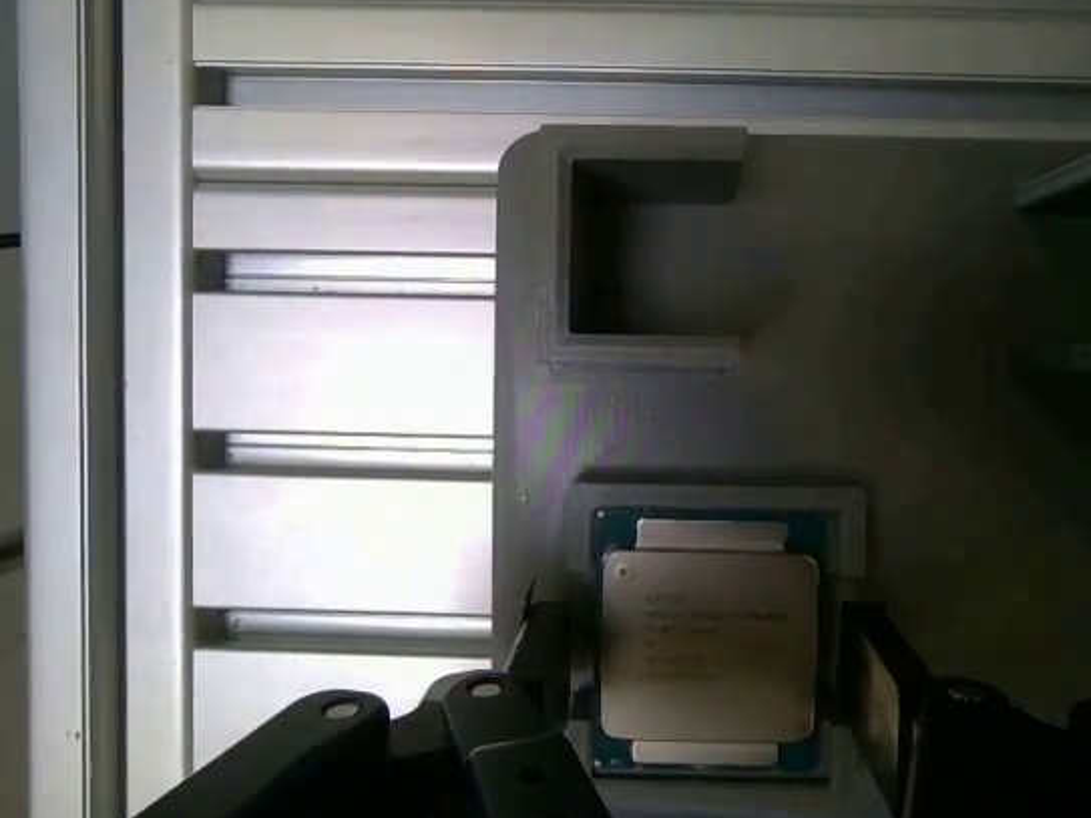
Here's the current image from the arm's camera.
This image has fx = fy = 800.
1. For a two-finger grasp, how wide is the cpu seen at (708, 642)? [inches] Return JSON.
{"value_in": 1.7}
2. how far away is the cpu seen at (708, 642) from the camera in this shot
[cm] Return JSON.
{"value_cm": 15.6}
